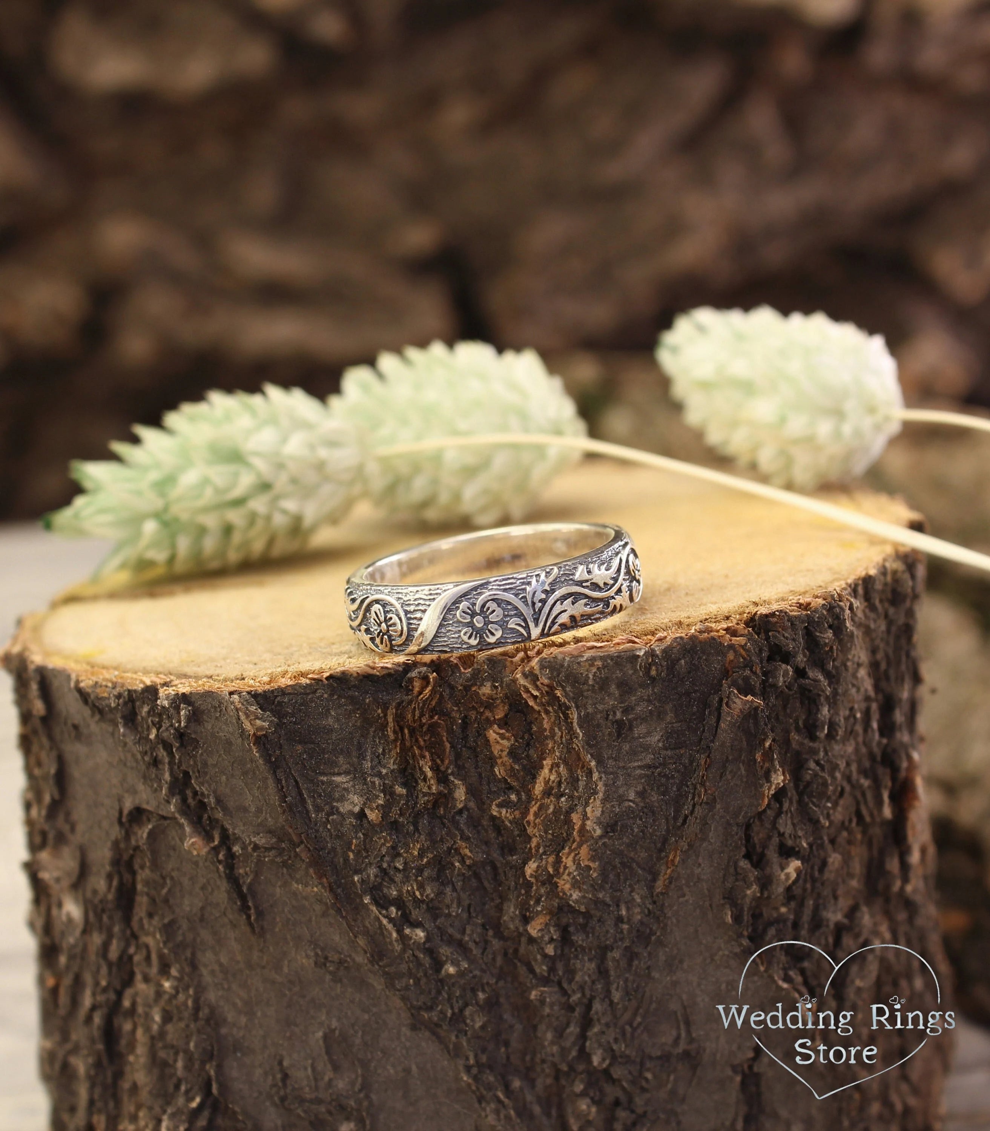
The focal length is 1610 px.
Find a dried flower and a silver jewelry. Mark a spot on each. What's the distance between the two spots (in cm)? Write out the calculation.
Dried flower: pixel (217, 484), depth ≈ 13.3 cm
Silver jewelry: pixel (495, 588), depth ≈ 11.0 cm
Gap across the image ≈ 2.4 cm
Depth gap = 13.3 − 11.0 = 2.3 cm
Straight-line distance = √(gap across the image² + depth gap²) = √(2.4² + 2.3²) = 3.3 cm
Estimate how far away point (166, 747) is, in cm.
11.0
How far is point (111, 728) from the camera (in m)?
0.11
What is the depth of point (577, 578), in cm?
11.2
